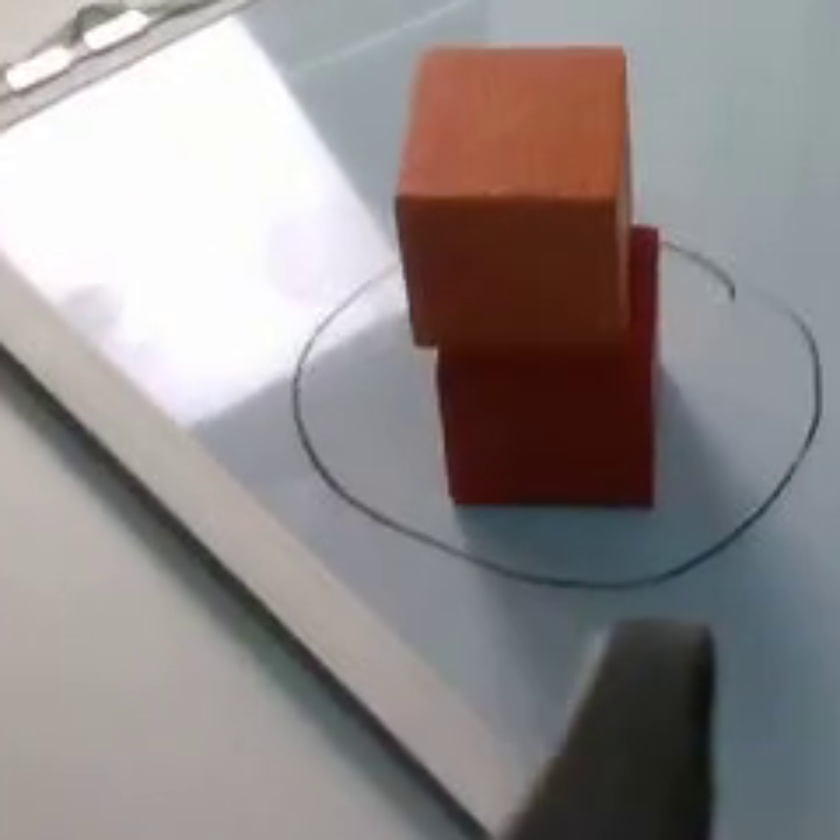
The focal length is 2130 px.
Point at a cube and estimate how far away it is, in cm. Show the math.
Pixel: (519, 131)
Opposite edges: (512, 50), (512, 348)
Size in pixels = 348 - 50 = 298 px
Actual size ~ 6.8 cm
Distance = focal length * actual size / size in pixels = 2130 * 6.8 / 298 = 48.6 cm
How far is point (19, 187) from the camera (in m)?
0.603
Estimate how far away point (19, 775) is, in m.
0.469
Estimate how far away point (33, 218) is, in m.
0.593
